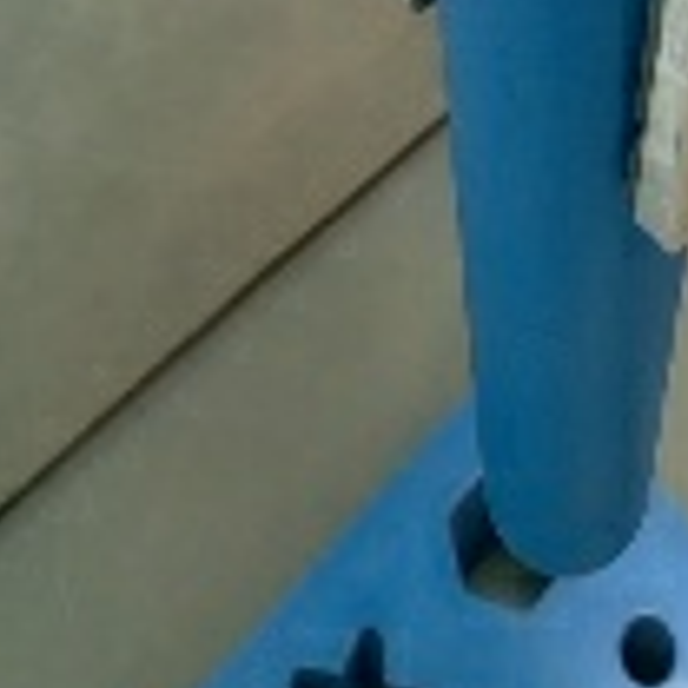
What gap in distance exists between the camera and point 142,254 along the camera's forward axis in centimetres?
45.5

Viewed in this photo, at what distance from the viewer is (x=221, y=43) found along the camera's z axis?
459 millimetres

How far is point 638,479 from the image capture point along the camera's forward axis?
0.671 ft

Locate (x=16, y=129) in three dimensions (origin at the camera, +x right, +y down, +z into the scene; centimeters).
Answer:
(-12.9, -6.5, 43.3)

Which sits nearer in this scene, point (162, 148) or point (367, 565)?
point (367, 565)

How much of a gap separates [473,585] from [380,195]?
0.518ft

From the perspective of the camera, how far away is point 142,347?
0.46m

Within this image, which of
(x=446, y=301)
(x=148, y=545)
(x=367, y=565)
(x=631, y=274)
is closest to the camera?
(x=631, y=274)

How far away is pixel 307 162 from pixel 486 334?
0.31m

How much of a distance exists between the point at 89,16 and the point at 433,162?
6.34 inches

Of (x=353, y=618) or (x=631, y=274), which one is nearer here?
(x=631, y=274)

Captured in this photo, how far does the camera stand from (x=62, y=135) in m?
0.44

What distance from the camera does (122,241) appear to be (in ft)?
1.48

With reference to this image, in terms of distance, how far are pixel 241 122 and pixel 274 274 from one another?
0.175ft

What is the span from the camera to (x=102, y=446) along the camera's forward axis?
1.488ft

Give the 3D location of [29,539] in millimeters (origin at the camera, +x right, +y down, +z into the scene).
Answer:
(-123, 58, 439)

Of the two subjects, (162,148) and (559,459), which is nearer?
(559,459)

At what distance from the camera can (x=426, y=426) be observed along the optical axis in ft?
1.42

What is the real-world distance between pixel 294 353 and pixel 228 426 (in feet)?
0.12

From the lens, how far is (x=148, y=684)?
1.326 feet

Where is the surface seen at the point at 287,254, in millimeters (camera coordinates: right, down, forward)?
(-24, -31, 483)

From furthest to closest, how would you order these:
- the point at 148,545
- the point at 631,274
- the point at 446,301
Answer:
the point at 446,301 → the point at 148,545 → the point at 631,274
